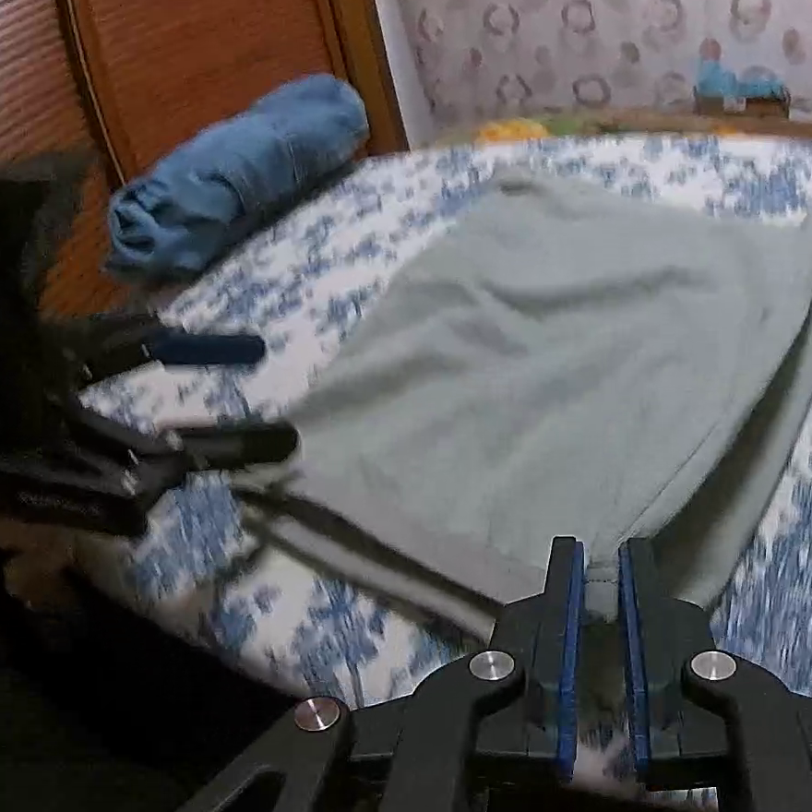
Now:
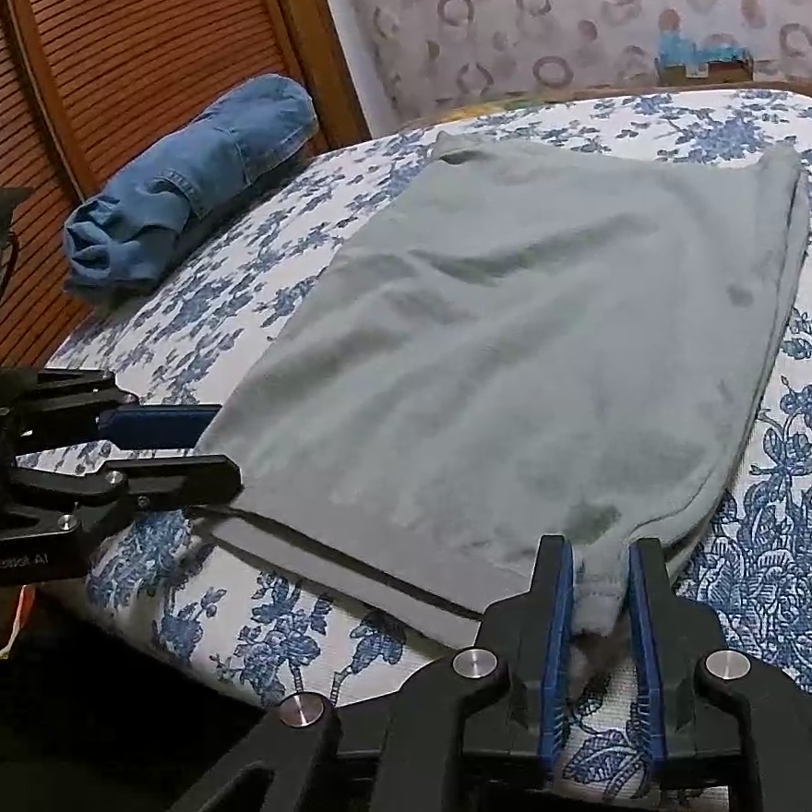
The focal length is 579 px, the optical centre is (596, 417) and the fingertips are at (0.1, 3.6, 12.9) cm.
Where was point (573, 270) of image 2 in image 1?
[622, 314]
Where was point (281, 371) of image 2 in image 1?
[342, 386]
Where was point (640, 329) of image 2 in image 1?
[680, 375]
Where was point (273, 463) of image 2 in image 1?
[330, 470]
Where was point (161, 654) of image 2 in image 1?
[205, 644]
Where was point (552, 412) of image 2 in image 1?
[599, 450]
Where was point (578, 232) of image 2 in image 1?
[628, 277]
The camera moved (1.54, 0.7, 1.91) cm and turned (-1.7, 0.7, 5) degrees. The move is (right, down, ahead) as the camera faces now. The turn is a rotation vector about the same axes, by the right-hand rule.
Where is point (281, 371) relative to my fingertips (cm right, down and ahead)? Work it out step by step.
Same point in image 1: (342, 386)
Lens distortion: too large to triangulate
Depth by eye ~ 19.8 cm
Right of the camera ~ -12.1 cm
Down from the camera ~ -1.8 cm
From the fingertips = (right, down, depth) - fingertips = (-12.1, -1.8, 19.8) - (0.1, 3.6, 12.9) = (-12.2, -5.4, 6.9) cm
Between the fingers? no
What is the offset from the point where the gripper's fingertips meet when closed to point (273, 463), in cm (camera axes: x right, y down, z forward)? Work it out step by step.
Same point in image 1: (330, 470)
Lens distortion: too large to triangulate
Depth by eye ~ 17.8 cm
Right of the camera ~ -11.2 cm
Down from the camera ~ 1.6 cm
From the fingertips = (right, down, depth) - fingertips = (-11.2, 1.6, 17.8) - (0.1, 3.6, 12.9) = (-11.3, -2.0, 4.9) cm
Between the fingers? no
